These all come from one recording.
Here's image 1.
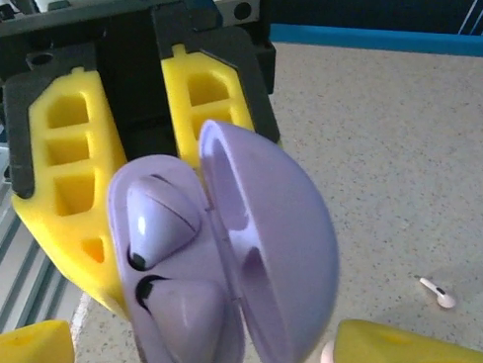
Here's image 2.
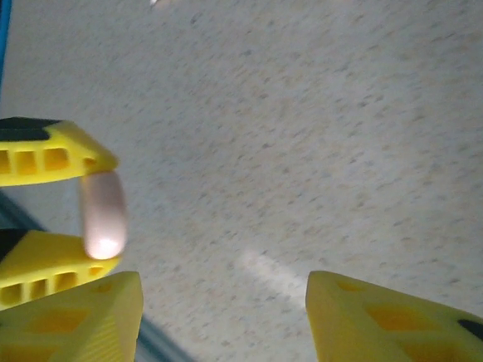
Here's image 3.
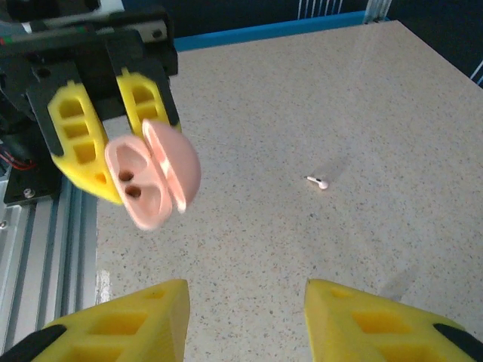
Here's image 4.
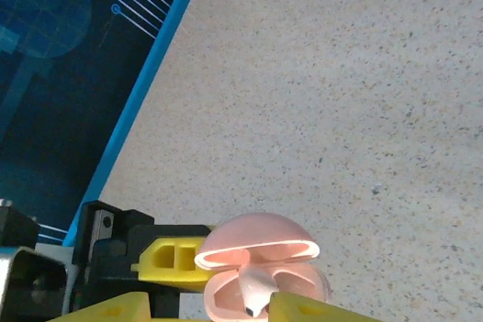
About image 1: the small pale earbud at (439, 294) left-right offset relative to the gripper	right by 203 millimeters
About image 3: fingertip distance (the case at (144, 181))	79 millimeters
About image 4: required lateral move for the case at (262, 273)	right
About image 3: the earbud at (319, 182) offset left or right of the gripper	right by 105 millimeters
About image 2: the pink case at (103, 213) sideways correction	left by 56 millimeters
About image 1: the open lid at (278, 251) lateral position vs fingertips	right by 12 millimeters
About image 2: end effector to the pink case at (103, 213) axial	58 millimeters
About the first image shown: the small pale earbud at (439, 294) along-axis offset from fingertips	187 millimeters
